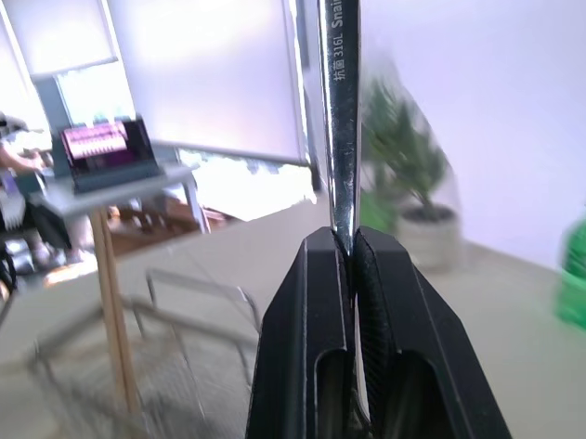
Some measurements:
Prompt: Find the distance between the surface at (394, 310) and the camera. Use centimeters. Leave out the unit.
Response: 6.4

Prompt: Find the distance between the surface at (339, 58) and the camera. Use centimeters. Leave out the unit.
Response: 8.7

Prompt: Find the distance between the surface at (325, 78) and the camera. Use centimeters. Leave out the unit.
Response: 9.0

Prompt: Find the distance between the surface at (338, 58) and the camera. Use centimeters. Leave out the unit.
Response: 8.7

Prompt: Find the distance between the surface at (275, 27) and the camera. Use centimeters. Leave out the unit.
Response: 101.0

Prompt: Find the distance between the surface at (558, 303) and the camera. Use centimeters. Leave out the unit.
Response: 45.0

